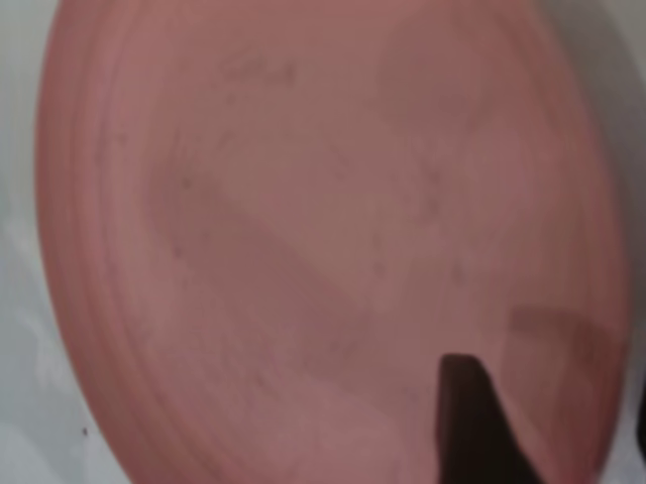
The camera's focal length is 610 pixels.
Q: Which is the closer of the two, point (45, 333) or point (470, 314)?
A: It's point (470, 314).
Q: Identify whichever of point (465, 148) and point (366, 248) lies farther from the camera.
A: Point (366, 248) is the farther one.
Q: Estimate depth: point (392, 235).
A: 14.0 centimetres or so.
